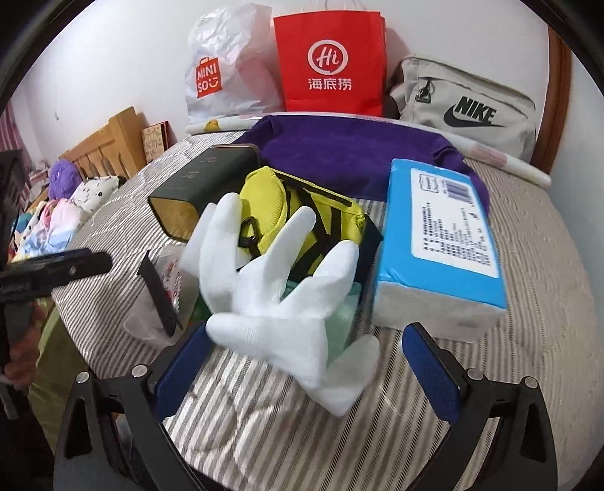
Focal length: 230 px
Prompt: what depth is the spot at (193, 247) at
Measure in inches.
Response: 5.4 in

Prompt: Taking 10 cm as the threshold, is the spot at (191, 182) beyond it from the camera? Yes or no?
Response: Yes

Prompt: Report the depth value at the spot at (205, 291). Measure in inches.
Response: 4.5 in

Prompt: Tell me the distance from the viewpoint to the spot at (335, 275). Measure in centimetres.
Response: 12.0 cm

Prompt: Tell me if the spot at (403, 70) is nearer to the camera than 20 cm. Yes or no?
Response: No

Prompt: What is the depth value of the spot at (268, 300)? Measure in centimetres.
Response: 10.9 cm

